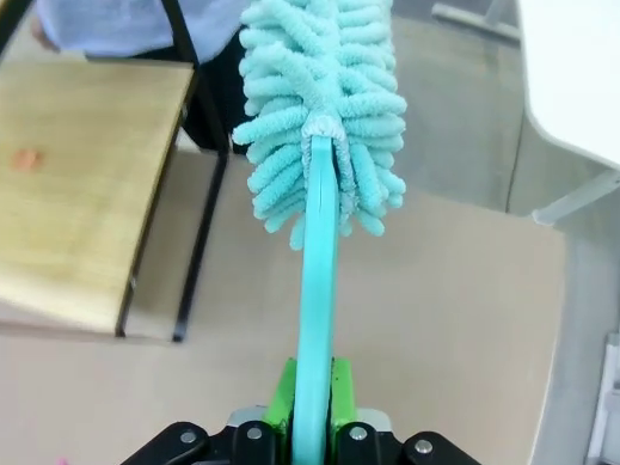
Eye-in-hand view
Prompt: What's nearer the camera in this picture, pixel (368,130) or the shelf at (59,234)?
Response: Pixel (368,130)

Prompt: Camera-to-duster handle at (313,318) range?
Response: 4.6 in

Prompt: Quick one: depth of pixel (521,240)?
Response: 16.3 in

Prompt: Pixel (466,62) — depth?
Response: 53.7 in

